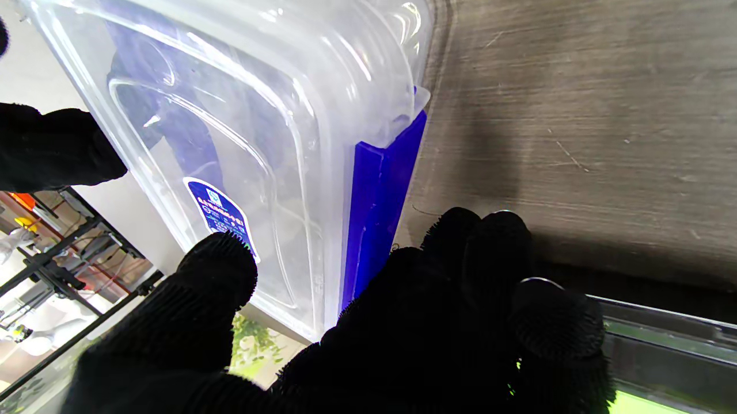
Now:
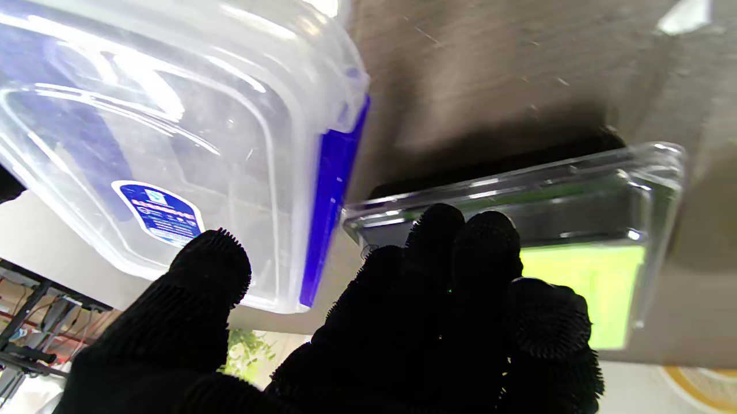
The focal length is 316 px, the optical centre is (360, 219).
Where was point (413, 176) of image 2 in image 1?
hidden
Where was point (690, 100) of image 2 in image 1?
out of view
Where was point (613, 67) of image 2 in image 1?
out of view
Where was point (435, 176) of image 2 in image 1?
hidden
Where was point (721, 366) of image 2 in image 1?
out of view
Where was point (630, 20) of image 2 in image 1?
out of view
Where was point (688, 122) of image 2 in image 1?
out of view
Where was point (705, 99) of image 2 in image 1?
out of view
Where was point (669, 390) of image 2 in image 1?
out of view
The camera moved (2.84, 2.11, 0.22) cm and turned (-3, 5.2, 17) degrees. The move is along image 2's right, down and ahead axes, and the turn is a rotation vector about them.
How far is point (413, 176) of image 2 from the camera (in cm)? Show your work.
Match in image 1: hidden, so can't triangulate
Depth ≈ 19.4 cm
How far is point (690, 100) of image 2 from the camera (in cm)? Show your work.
Match in image 1: out of view, so can't triangulate
Depth ≈ 12.3 cm
